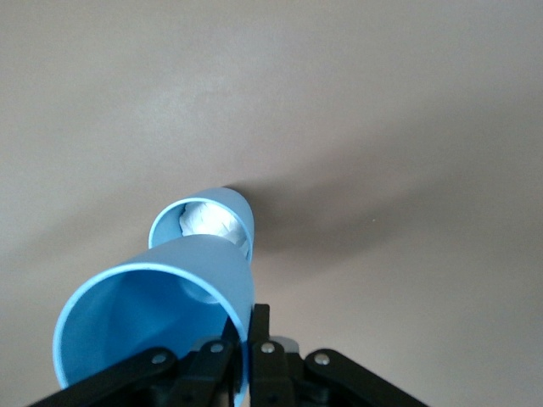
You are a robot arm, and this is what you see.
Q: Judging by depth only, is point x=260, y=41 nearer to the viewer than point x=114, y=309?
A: no
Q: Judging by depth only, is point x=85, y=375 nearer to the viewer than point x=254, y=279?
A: yes
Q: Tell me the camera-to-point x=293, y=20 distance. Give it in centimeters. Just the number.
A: 30.5
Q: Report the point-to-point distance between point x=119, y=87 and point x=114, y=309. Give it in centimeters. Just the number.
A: 24.6
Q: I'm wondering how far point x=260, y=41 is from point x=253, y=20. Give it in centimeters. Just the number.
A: 2.0
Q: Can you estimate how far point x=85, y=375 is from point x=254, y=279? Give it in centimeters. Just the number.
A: 23.7
